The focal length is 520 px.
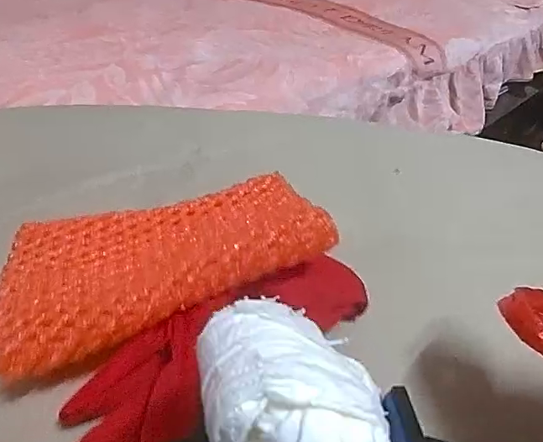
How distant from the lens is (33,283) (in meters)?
0.192

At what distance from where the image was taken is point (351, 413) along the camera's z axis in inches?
3.59

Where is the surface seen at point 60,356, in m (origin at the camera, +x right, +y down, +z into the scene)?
(-0.076, 0.046, 0.167)

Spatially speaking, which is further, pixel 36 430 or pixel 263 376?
pixel 36 430

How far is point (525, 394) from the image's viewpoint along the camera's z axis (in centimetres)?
19.6

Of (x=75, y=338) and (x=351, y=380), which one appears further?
(x=75, y=338)

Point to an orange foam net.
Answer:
[154, 265]

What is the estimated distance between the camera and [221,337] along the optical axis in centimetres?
11.4

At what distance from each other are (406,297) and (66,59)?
1.924 ft

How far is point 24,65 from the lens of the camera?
2.049 feet

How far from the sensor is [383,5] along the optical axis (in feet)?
3.479

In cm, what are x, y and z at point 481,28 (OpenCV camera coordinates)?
(47.3, -45.8, 106.9)

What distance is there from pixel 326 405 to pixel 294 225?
119 mm

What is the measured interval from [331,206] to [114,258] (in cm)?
14.0

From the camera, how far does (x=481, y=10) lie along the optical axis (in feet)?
3.976

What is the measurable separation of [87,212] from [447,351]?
0.208 m

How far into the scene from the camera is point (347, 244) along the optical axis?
273mm

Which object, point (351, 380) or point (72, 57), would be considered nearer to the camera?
point (351, 380)

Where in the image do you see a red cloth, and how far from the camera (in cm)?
(167,394), 17.0 cm
